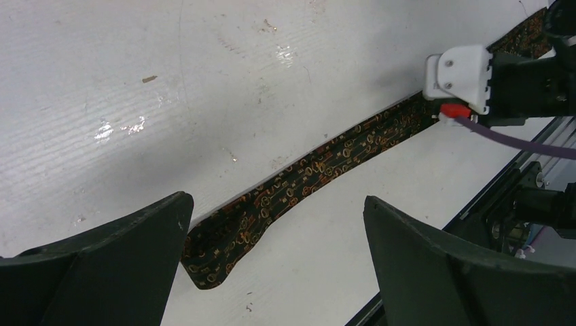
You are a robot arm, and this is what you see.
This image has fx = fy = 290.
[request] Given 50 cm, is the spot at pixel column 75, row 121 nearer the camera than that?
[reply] Yes.
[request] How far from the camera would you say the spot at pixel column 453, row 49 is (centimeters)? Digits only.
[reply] 26.4
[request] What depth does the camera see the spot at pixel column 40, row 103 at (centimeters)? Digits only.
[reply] 21.2
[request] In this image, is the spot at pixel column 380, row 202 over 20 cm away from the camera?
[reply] No.
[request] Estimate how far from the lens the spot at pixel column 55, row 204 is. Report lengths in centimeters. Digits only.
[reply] 22.0
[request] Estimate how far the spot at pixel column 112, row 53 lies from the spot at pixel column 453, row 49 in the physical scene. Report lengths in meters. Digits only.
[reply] 0.292
